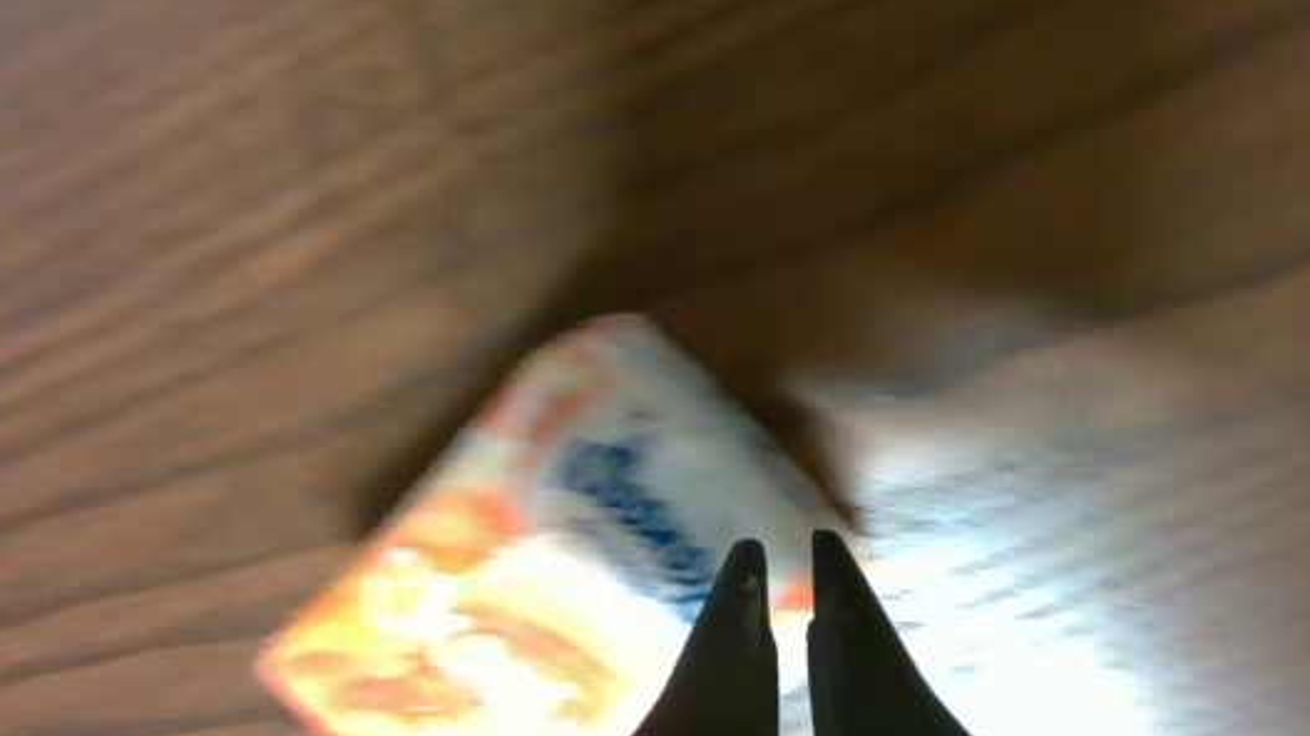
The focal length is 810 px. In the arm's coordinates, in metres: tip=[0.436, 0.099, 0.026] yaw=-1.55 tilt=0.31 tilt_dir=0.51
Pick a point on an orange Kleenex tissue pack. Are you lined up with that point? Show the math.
Orange Kleenex tissue pack: pixel (480, 652)
Going straight down, the gripper lands at: (793, 526)
Gap right in the picture ≈ -0.040 m
Gap up in the picture ≈ -0.013 m
Picture right, in the arm's axes = (cos(yaw), sin(yaw)) = (cos(-1.55), sin(-1.55)) = (0.021, -1.000)
Picture up, in the arm's axes = (-sin(yaw), cos(yaw)) = (1.000, 0.021)
Move = gap right × picture right + gap up × picture up = -0.040 × (0.021, -1.000) + (-0.013) × (1.000, 0.021) = (-0.014, 0.040) m
Goal = tip + move = (0.436, 0.099) + (-0.014, 0.040) = (0.422, 0.139) m
Length of the move = √((-0.014)² + 0.040²) = 0.042 m
Lined up (within 0.02 m)? 0.042 ≥ 0.02, so no
